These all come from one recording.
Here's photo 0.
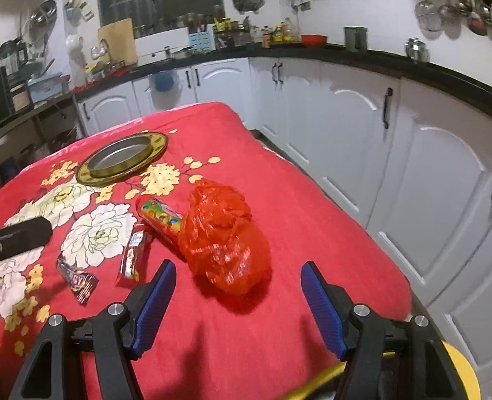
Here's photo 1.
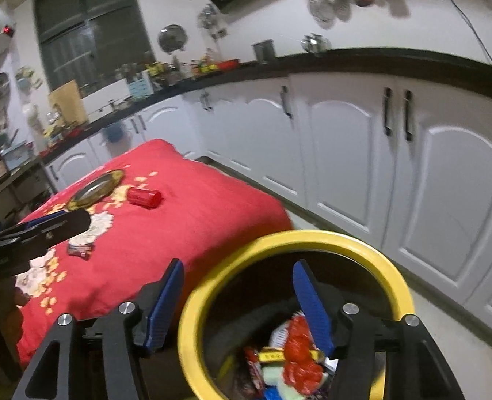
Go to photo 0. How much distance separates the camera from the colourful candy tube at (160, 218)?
8.0in.
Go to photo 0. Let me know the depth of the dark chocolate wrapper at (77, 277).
6.5in or so.
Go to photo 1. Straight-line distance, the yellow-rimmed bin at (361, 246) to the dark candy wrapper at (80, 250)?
~16.9in
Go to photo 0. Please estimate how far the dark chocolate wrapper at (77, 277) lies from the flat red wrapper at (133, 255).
Roughly 3.0in in a straight line.
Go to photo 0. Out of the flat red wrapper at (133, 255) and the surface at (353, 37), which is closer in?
The flat red wrapper at (133, 255) is nearer.
